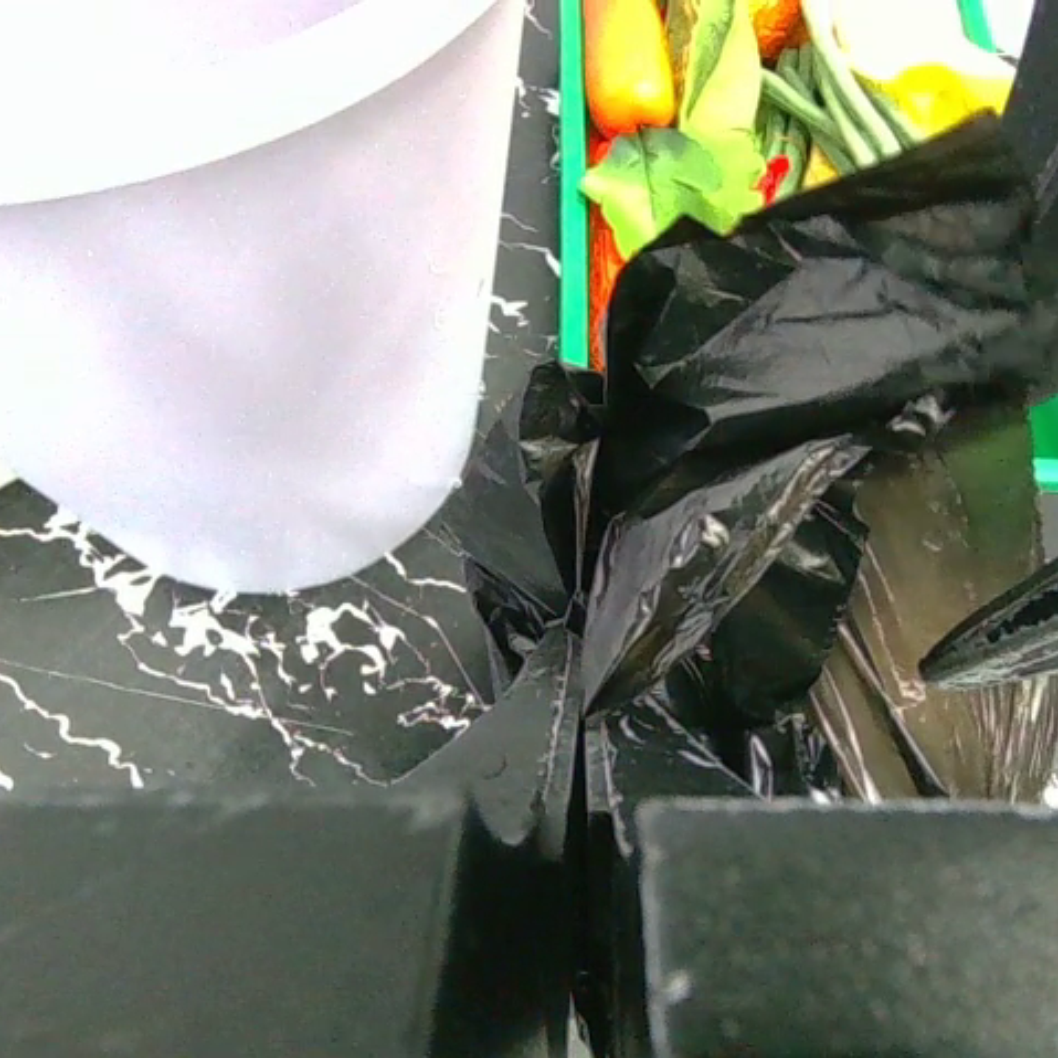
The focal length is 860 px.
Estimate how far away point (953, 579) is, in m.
0.139
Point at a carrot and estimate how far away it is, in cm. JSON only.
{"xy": [626, 38], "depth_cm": 42.9}
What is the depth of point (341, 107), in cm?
15.0
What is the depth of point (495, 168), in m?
0.240
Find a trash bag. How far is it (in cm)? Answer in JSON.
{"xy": [661, 506], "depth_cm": 10.9}
